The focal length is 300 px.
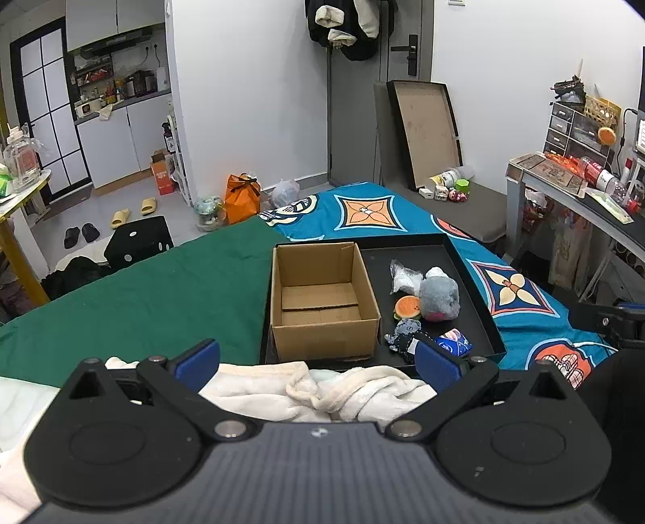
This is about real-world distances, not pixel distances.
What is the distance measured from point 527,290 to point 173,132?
1821 millimetres

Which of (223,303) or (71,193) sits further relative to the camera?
(71,193)

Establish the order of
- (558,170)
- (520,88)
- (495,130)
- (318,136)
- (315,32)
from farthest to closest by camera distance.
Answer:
(318,136), (315,32), (495,130), (520,88), (558,170)

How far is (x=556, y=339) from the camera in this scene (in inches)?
17.37

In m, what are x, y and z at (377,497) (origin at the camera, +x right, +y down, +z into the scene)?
(0.010, 0.039, 0.040)

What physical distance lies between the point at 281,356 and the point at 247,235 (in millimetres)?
412

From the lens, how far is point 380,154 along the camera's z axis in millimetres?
949

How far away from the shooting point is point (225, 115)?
4.570 ft

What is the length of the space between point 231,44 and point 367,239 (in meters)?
1.30

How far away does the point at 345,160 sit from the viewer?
1.79m

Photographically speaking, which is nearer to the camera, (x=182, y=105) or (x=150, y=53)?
(x=182, y=105)

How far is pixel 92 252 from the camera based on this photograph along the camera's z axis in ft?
4.61

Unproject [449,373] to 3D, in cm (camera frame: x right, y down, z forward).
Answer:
(4.8, 3.8, 9.8)

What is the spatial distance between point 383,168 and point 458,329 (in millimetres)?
662

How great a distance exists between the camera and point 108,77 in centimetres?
180.4

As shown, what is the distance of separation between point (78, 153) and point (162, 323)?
2.83 meters

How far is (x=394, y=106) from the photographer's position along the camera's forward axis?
88.4 centimetres

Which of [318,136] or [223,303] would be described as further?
[318,136]

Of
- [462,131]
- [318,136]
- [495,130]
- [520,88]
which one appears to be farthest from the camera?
[318,136]

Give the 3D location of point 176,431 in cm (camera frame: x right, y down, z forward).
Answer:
(-3.1, 3.5, 5.3)

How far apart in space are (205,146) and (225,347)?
1305 millimetres

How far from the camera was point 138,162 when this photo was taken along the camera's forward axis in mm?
2170

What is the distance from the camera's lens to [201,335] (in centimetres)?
50.8
